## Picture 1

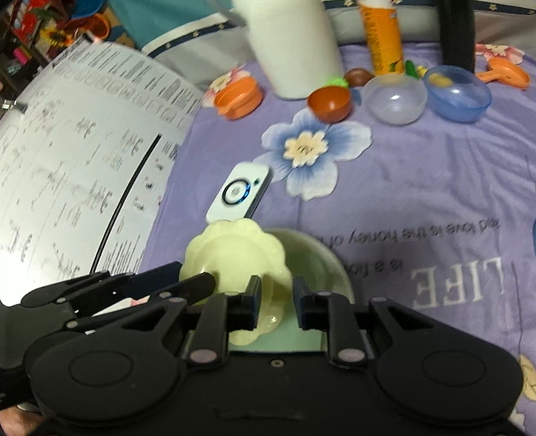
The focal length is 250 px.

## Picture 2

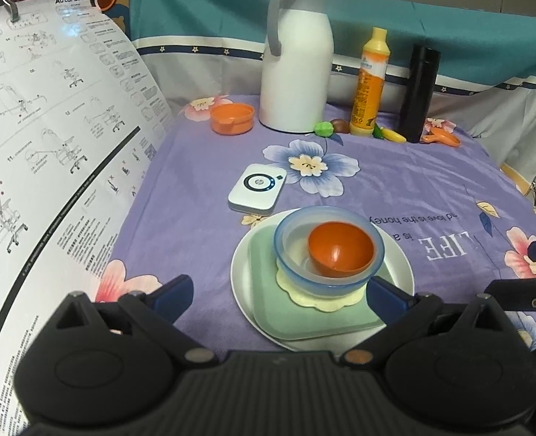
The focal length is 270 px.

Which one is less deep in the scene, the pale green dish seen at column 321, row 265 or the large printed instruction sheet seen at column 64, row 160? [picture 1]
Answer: Of the pale green dish seen at column 321, row 265 and the large printed instruction sheet seen at column 64, row 160, nearest the camera position is the pale green dish.
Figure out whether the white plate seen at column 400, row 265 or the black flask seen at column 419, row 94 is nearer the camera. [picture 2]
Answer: Between the black flask seen at column 419, row 94 and the white plate seen at column 400, row 265, the lens is nearest to the white plate.
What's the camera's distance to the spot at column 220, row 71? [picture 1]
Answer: The distance from the camera to the spot at column 220, row 71 is 55.6 centimetres.
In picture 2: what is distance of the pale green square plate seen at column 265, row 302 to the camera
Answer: Seen from the camera, the pale green square plate seen at column 265, row 302 lies at a depth of 24.7 centimetres.
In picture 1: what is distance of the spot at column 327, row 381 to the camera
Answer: The picture puts the spot at column 327, row 381 at a depth of 4.7 centimetres.
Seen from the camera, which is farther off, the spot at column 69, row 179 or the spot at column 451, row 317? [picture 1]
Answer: Out of the spot at column 69, row 179 and the spot at column 451, row 317, the one further from the camera is the spot at column 69, row 179.
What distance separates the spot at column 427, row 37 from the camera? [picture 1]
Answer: The spot at column 427, row 37 lies at roughly 31.9 centimetres from the camera.
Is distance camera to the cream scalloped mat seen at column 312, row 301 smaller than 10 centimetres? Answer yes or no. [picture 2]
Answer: no
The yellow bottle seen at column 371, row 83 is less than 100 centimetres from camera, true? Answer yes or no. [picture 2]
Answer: yes
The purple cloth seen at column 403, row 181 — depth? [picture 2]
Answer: Seen from the camera, the purple cloth seen at column 403, row 181 lies at a depth of 42.8 centimetres.
